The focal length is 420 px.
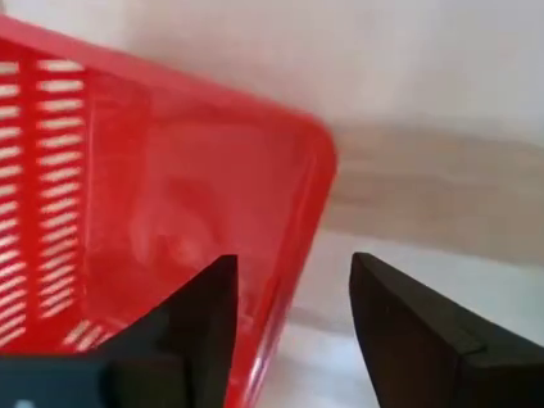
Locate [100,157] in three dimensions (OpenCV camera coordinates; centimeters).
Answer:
(-6.3, -1.7, 15.1)

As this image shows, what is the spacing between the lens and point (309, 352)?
0.600 feet

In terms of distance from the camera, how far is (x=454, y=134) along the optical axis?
13.1 cm

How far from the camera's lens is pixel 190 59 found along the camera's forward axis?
14.7cm

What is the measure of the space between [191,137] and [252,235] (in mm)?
39

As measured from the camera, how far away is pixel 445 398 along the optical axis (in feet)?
0.21

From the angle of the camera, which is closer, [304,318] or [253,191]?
[253,191]

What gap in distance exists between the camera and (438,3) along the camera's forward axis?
11.9 cm

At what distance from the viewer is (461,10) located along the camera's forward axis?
0.12m

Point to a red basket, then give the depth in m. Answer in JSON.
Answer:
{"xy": [98, 199], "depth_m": 0.158}

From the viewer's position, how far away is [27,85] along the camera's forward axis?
124 mm

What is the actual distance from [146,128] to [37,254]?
61mm

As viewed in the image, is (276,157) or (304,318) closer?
(276,157)

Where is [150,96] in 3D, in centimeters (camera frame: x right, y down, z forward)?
(-4.1, -3.6, 13.8)

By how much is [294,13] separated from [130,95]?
2.37 inches

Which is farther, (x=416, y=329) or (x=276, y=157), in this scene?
(x=276, y=157)

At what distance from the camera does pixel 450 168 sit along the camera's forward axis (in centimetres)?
13.5

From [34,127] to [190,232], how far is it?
6.3cm
